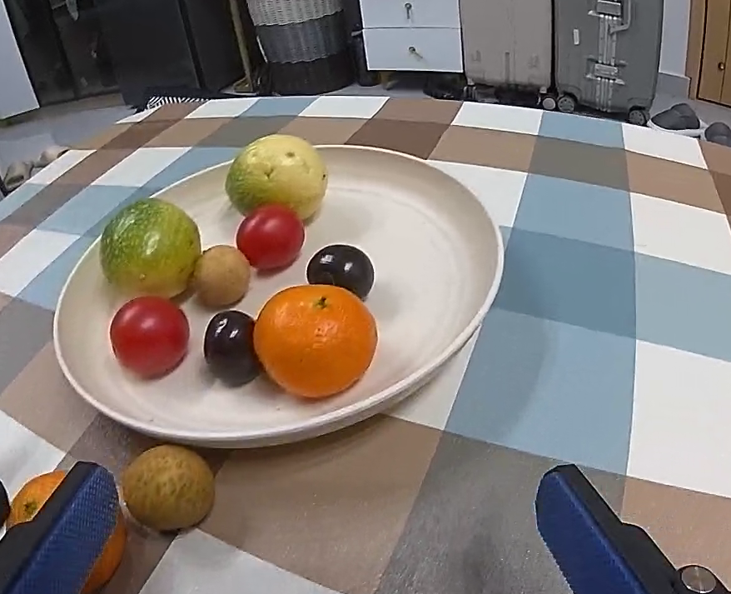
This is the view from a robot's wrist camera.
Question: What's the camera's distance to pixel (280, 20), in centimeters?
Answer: Maybe 210.9 cm.

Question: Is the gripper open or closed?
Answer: It is open.

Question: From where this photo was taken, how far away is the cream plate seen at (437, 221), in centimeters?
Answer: About 26.0 cm from the camera.

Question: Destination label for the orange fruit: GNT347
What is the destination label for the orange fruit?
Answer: The destination label for the orange fruit is GNT347.

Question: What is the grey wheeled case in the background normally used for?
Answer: It is normally used for carrying clothes and belongings when travelling.

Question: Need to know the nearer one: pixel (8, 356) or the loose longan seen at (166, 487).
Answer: The loose longan seen at (166, 487) is in front.

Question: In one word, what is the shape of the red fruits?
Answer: Round

